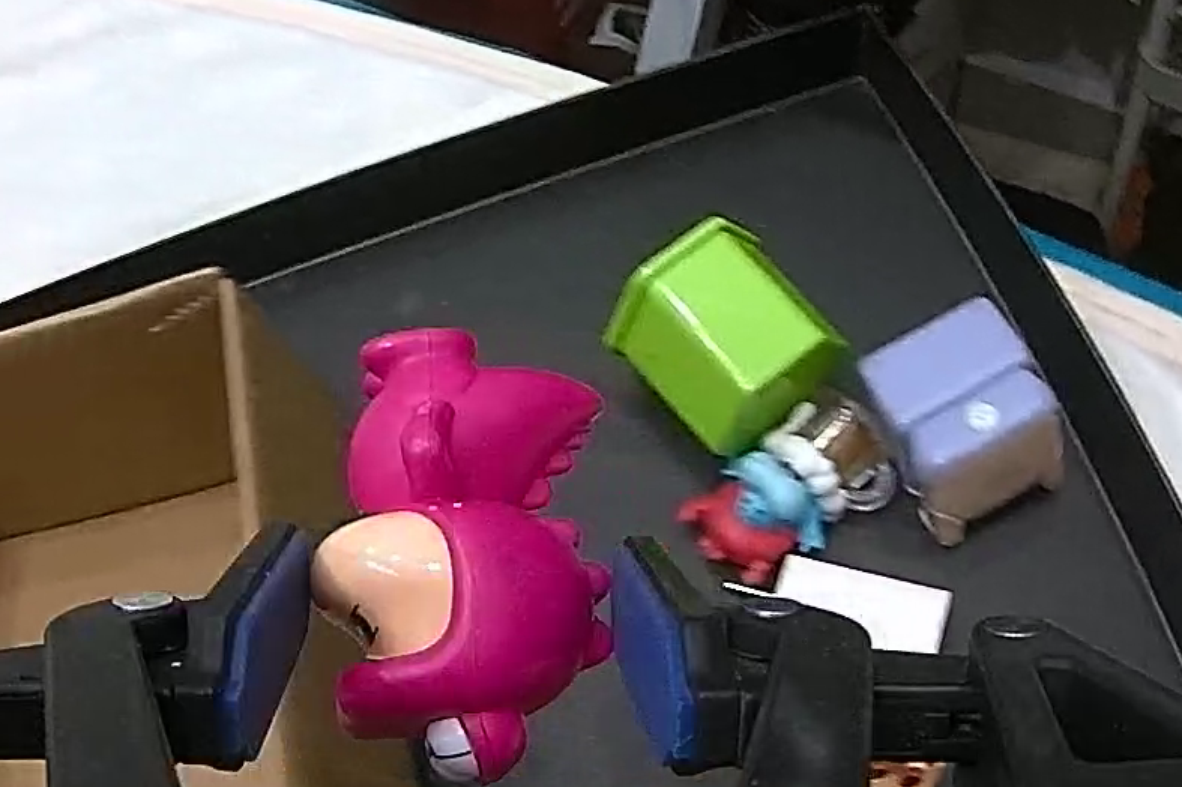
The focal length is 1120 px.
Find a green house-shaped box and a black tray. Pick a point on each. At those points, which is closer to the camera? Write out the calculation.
Green house-shaped box: at (726, 340), depth: about 28.7 cm
Black tray: at (508, 232), depth: about 38.0 cm
Compare the depths: 28.7 < 38.0
Closer: green house-shaped box
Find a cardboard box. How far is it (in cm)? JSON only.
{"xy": [24, 475], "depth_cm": 32.1}
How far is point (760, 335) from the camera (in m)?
0.286
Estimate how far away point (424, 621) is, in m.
0.126
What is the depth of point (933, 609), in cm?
25.7
